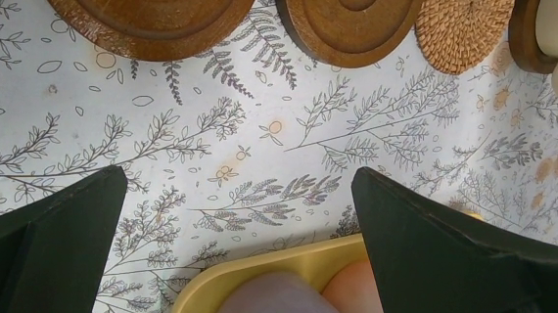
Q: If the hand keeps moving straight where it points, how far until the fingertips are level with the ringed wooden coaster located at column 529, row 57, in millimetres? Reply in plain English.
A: Ignoring sideways offset, the ringed wooden coaster located at column 529, row 57 is ahead of the fingertips along the gripper's pointing direction by 165 mm.
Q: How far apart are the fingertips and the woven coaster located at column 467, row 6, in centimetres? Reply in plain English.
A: The woven coaster located at column 467, row 6 sits 23.1 cm from the gripper's fingertips.
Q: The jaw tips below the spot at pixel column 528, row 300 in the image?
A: No.
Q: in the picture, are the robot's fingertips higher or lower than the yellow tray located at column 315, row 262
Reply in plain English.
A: The robot's fingertips are higher in the picture.
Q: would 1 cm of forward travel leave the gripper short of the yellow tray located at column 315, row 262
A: Yes
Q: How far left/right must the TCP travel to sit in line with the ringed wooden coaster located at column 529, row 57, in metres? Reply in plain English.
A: Taken left-right from the claw, the ringed wooden coaster located at column 529, row 57 is located 0.241 m right.
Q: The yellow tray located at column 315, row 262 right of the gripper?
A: Yes
